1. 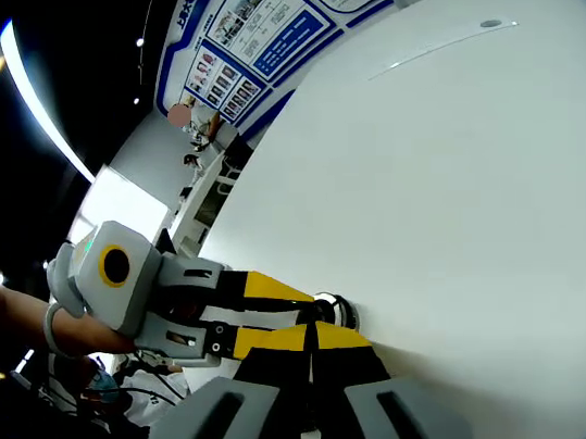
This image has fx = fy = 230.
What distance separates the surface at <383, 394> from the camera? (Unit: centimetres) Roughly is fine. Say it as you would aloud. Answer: five centimetres
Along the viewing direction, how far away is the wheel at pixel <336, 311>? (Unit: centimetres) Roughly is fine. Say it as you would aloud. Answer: thirteen centimetres
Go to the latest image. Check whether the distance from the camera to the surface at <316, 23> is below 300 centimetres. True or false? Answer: true
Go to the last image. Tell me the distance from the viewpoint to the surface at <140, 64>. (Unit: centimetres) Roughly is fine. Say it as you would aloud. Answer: two hundred twenty-nine centimetres
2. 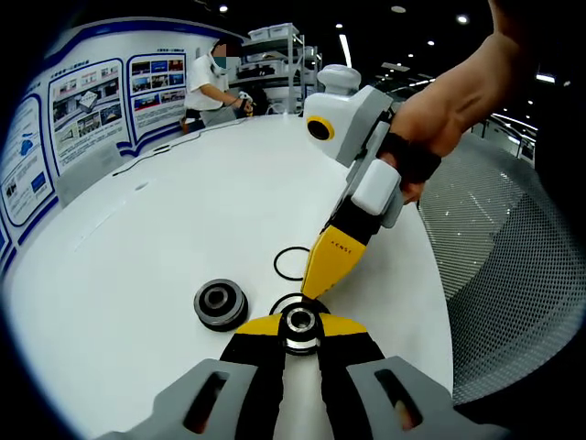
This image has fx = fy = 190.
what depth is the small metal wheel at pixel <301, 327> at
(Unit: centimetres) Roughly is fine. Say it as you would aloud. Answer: twelve centimetres
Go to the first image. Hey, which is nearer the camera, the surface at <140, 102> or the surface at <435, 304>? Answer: the surface at <435, 304>
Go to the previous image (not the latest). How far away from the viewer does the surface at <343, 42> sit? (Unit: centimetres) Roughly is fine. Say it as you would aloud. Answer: one hundred sixty-three centimetres
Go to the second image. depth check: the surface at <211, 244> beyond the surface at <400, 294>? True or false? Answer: true
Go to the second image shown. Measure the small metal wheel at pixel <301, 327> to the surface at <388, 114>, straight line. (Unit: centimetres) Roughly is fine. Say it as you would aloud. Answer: seventeen centimetres
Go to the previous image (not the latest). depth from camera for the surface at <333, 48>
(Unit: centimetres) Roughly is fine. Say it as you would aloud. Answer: one hundred seventy-three centimetres
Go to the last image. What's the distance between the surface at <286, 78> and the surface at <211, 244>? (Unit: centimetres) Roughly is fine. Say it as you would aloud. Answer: two hundred fifty-six centimetres
